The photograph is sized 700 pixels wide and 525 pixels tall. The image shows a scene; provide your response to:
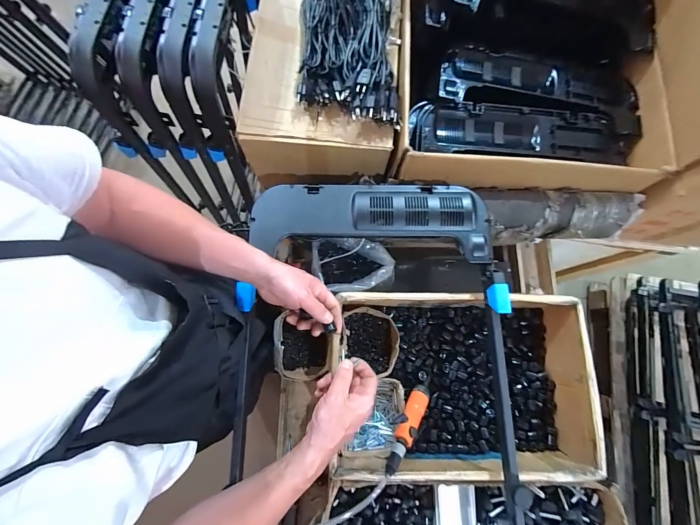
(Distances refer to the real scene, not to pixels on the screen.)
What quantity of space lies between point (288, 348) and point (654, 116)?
101.9 centimetres

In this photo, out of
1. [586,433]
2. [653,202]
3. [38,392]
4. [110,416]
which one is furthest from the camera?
[653,202]

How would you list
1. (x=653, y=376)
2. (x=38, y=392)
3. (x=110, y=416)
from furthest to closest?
(x=653, y=376) > (x=110, y=416) > (x=38, y=392)

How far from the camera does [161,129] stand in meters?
0.666

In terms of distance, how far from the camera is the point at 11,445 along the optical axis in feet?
0.652

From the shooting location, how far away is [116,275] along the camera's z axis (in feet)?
0.993

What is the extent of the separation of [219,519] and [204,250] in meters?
0.346

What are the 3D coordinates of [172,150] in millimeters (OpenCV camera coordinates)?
(-415, -262, 724)

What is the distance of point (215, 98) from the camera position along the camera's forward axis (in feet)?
1.977

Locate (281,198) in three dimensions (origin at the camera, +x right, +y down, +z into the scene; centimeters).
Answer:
(-14.2, -13.1, 64.0)

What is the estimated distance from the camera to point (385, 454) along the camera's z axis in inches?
26.01

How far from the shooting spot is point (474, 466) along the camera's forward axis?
0.595 meters

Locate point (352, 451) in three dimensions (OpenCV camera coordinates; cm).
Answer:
(0.6, 40.8, 67.0)

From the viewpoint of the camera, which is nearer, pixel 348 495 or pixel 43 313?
pixel 43 313

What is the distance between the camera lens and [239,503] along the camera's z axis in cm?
39.3

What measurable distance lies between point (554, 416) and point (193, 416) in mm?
750

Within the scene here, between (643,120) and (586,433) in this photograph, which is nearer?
(586,433)

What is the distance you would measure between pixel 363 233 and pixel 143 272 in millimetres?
381

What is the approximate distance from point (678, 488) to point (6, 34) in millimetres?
3330

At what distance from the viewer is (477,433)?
688mm

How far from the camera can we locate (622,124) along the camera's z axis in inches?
28.76

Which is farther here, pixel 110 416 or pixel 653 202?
pixel 653 202

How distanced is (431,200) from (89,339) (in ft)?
1.877
